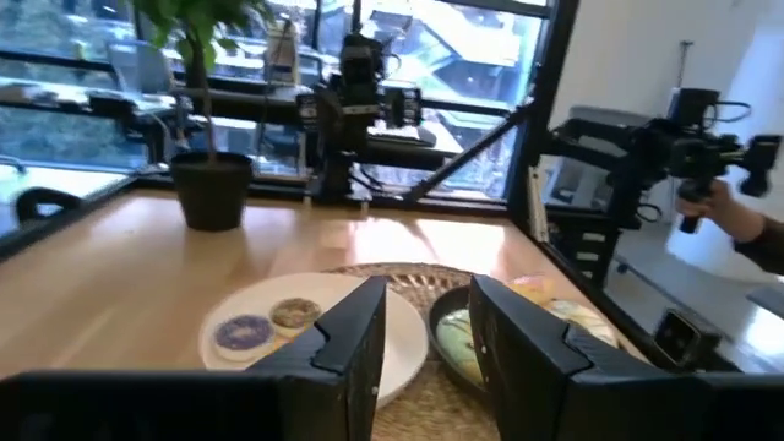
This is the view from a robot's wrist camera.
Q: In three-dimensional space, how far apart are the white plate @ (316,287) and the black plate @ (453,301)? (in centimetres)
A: Close to 14.3 cm.
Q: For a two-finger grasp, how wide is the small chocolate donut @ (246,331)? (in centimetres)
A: I'd estimate 4.4 cm.
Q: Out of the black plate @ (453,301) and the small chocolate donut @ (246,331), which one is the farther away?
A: The black plate, it's more distant.
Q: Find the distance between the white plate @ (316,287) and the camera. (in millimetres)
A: 415 mm.
